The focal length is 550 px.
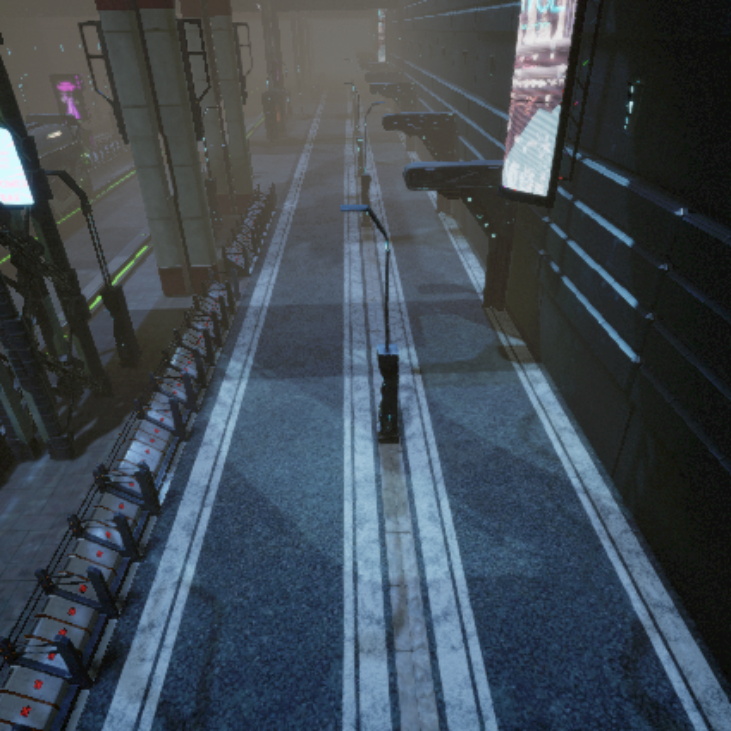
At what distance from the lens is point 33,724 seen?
7.54 m

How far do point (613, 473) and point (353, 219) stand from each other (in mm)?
21145

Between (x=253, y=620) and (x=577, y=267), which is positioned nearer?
(x=253, y=620)

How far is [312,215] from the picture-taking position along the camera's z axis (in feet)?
99.4

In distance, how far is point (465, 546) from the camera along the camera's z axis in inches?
419

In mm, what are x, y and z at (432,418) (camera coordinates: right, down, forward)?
(1730, 1400, 14214)

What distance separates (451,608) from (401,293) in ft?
44.6

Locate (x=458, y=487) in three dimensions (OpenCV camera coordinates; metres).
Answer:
(2.04, 2.70, 12.03)

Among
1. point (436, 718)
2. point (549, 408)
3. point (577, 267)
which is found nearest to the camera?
point (436, 718)

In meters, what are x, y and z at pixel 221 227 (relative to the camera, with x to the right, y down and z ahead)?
(-7.31, -6.91, 28.03)

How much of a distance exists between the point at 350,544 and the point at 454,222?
21.6 m

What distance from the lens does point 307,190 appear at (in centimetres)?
3523

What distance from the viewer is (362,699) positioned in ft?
26.8

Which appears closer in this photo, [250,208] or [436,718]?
[436,718]

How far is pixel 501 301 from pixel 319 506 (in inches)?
434

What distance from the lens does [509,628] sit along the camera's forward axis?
9116 millimetres

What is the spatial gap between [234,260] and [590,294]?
15081 millimetres

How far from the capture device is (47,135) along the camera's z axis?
30.4 m

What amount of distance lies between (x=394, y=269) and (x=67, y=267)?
13.1 metres

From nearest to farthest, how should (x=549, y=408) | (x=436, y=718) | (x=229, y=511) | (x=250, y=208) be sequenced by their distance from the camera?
(x=436, y=718), (x=229, y=511), (x=549, y=408), (x=250, y=208)

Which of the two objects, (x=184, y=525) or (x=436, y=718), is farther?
(x=184, y=525)

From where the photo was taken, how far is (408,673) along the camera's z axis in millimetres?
8466

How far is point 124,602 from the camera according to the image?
9664 mm
